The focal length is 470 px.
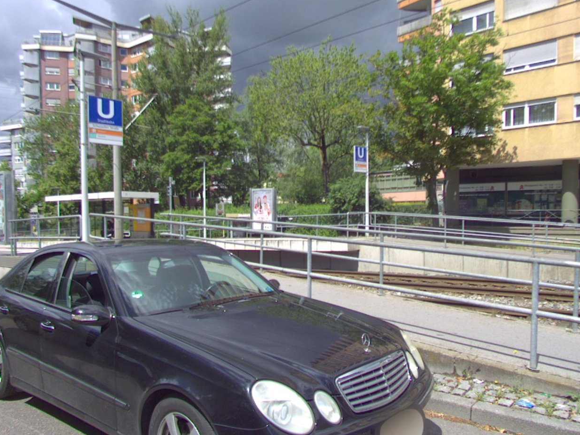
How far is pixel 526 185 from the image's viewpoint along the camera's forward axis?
1089 inches

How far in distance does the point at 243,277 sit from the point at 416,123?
65.5 ft

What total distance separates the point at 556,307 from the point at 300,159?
134 feet

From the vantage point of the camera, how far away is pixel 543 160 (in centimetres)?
2471

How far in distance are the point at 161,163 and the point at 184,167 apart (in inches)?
440

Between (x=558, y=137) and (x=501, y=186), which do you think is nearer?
(x=558, y=137)

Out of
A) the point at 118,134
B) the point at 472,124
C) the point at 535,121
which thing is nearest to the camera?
the point at 118,134

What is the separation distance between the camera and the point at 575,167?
23.8 metres

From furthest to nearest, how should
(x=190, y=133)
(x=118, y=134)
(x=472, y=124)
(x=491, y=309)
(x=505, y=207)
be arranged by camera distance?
(x=190, y=133)
(x=505, y=207)
(x=472, y=124)
(x=118, y=134)
(x=491, y=309)

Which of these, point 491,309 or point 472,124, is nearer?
point 491,309

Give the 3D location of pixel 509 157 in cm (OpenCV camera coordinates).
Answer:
(1141, -303, 2497)

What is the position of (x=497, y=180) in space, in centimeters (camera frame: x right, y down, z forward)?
(1237, -215, 2857)

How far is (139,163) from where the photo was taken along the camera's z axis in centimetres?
5063

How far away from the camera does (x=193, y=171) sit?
160 feet

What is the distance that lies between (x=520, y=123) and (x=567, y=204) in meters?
4.63

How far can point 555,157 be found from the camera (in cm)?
2356

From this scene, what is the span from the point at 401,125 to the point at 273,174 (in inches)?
1490

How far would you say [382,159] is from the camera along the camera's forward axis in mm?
27377

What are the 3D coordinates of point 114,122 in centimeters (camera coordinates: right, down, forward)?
(-356, -187, 949)

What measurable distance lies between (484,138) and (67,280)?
2552cm

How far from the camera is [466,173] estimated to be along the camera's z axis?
98.3 feet

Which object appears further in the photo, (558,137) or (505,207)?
(505,207)

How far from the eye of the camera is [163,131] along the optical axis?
5255 centimetres
